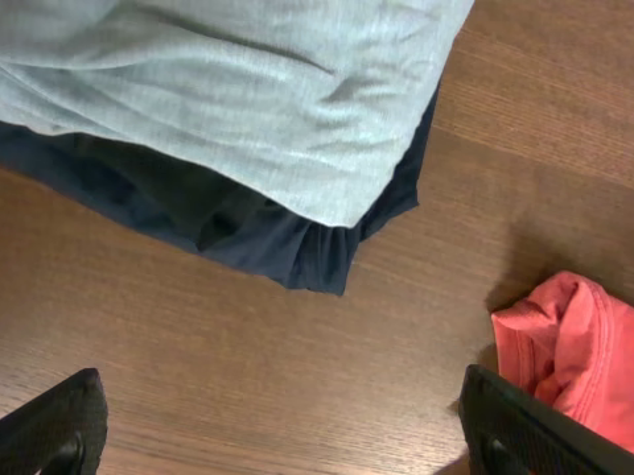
Keeping the red cloth near [600, 362] where it is, which way must the dark blue garment near [287, 248] be moved to reach it, right or left? Right
To move toward the grey garment near [275, 90], should the gripper go up or down in the image? Up
Which way must the red cloth near [600, 362] move to reach the grey garment near [275, 90], left or right? Left
On the screen, which way vertically is the grey garment near [275, 90] from the red cloth near [600, 362]? Up or down? Up
Compared with the dark blue garment near [287, 248], is the grey garment near [275, 90] down or up in the picture? Up
